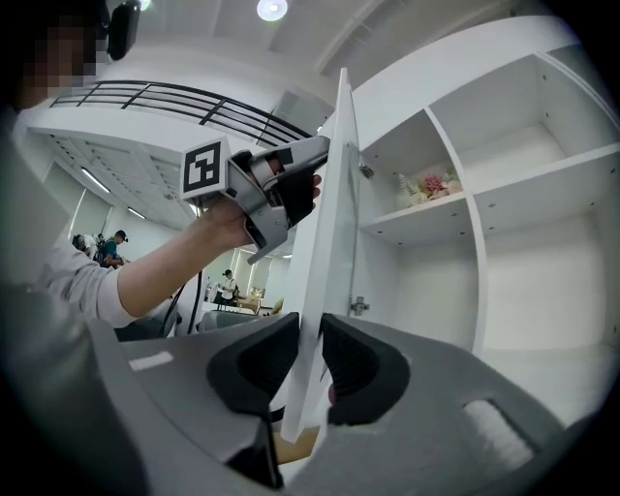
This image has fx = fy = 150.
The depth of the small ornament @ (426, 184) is 27.3 cm.
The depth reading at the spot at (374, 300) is 39.0 cm.
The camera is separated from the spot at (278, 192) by 17.4 cm.
